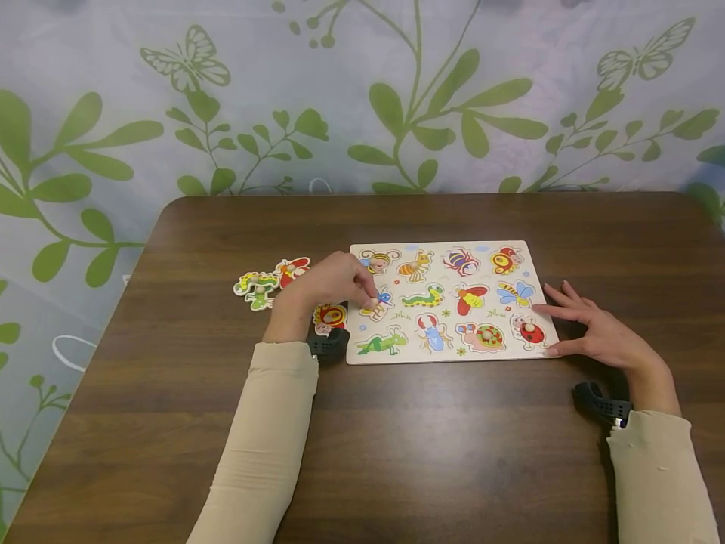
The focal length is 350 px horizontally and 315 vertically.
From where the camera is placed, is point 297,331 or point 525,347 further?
point 525,347

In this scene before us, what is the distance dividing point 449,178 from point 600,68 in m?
0.274

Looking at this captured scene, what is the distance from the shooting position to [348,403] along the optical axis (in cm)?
46.0

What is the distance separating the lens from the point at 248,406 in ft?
1.304

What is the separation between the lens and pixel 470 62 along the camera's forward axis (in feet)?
1.523

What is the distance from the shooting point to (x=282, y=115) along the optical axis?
562 mm

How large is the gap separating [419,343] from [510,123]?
38.9cm

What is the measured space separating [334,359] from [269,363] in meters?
0.104

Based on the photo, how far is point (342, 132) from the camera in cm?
57.3

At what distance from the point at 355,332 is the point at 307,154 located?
354 millimetres

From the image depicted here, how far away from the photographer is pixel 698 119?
0.504 m

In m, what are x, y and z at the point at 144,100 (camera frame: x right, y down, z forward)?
(-0.312, -0.273, 0.541)

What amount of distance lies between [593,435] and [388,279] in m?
0.352

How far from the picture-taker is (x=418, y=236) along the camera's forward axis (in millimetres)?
602

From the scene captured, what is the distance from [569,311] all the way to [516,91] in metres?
0.346

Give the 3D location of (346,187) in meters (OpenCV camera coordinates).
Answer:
(-0.030, -0.182, 0.691)

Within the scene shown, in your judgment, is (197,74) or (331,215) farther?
(331,215)

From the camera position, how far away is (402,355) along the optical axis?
1.590 ft

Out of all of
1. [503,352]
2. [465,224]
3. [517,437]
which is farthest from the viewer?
[465,224]

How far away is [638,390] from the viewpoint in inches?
15.11

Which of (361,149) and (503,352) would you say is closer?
(503,352)

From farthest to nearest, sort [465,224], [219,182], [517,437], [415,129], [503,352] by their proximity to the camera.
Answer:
[219,182] > [465,224] > [415,129] > [503,352] > [517,437]

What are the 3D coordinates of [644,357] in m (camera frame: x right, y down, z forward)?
(0.331, 0.112, 0.389)
